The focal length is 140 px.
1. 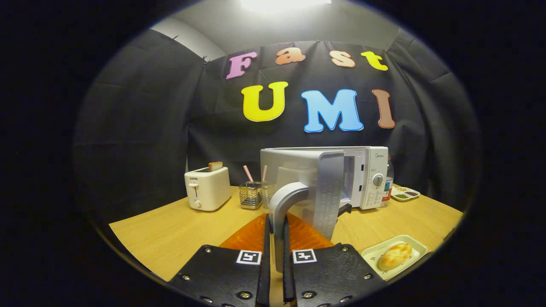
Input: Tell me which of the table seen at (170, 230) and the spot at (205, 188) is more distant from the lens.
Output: That would be the spot at (205, 188).
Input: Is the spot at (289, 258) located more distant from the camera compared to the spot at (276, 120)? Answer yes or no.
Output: No.
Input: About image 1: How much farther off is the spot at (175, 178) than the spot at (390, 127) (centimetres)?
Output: About 14.2 cm.
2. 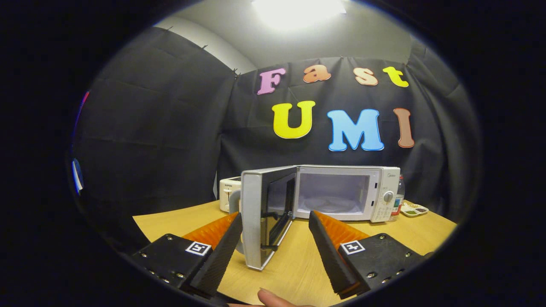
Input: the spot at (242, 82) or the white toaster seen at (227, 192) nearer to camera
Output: Should be the white toaster seen at (227, 192).
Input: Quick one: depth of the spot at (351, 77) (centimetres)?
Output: Roughly 75.1 cm from the viewpoint.
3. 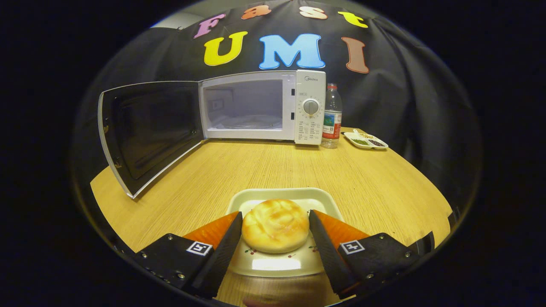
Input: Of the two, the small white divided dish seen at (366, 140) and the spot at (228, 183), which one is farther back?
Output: The small white divided dish seen at (366, 140) is deeper.
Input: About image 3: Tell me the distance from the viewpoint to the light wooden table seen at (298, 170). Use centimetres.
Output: It's roughly 30.1 cm from the lens.
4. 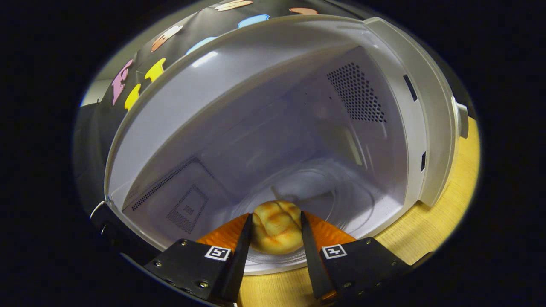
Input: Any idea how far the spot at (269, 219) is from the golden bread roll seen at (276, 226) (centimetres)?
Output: Around 1.1 cm.
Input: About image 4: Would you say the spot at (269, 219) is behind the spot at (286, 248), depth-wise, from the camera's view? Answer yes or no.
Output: Yes.
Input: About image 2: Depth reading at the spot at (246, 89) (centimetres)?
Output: Roughly 109.6 cm.
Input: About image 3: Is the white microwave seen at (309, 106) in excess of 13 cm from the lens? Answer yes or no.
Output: Yes.
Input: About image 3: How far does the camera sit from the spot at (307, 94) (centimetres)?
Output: 31.8 cm.
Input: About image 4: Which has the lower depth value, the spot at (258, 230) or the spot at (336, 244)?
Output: The spot at (336, 244) sits closer.
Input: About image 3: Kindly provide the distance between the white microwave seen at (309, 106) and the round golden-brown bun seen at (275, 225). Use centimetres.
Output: About 32.2 cm apart.
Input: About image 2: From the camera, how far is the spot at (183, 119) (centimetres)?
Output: It's about 75.2 cm away.
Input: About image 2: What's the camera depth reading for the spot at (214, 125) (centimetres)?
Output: 100.9 cm.
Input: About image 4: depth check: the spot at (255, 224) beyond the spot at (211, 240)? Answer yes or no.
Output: Yes.
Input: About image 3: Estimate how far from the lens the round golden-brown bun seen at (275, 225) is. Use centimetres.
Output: Its depth is about 12.2 cm.
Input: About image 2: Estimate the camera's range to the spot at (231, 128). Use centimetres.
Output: It's 106.4 cm away.
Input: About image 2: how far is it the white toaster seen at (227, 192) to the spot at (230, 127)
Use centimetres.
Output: Around 72.3 cm, point to point.
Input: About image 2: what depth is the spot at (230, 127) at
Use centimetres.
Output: 106.9 cm or so.
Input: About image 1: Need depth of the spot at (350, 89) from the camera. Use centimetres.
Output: The camera is 65.7 cm from the spot at (350, 89).
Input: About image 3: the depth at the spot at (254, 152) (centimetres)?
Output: That's 38.0 cm.
